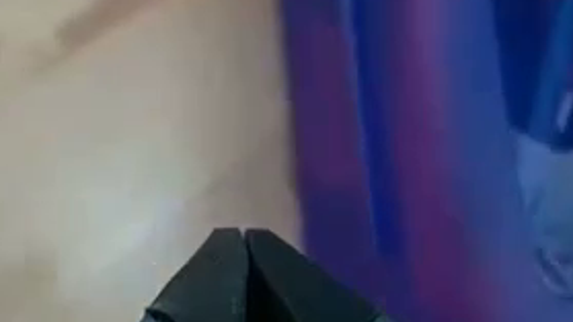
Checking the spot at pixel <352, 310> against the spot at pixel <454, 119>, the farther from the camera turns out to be the spot at pixel <454, 119>.
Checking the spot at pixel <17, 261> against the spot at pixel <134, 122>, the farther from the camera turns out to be the spot at pixel <134, 122>.
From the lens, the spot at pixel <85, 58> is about 15.5cm away.
